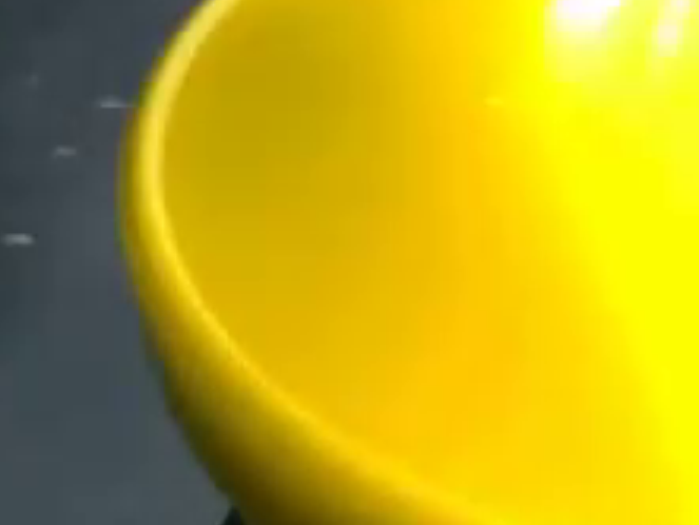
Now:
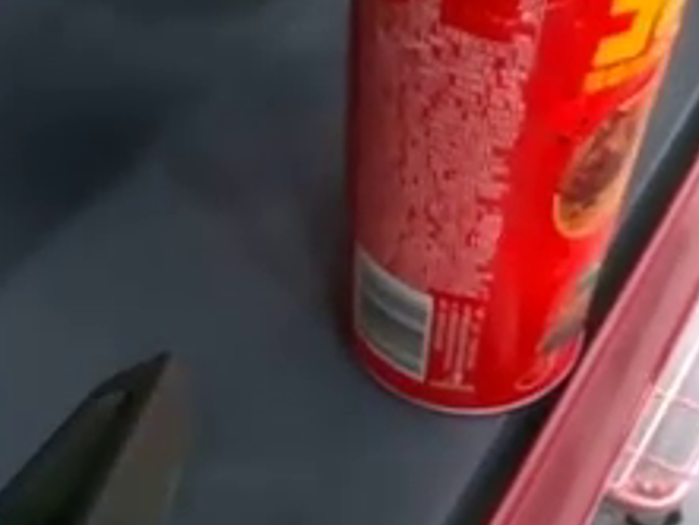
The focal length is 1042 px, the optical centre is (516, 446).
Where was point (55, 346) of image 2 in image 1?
out of view
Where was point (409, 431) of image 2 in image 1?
out of view
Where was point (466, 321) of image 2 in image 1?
out of view
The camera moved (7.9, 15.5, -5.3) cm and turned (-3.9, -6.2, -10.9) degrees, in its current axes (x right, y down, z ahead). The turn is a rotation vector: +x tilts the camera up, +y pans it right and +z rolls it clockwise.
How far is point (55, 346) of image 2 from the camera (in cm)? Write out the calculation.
In image 1: out of view, so can't triangulate
Estimated depth ≈ 26.4 cm
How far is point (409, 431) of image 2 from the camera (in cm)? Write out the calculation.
In image 1: out of view, so can't triangulate
Estimated depth ≈ 26.5 cm
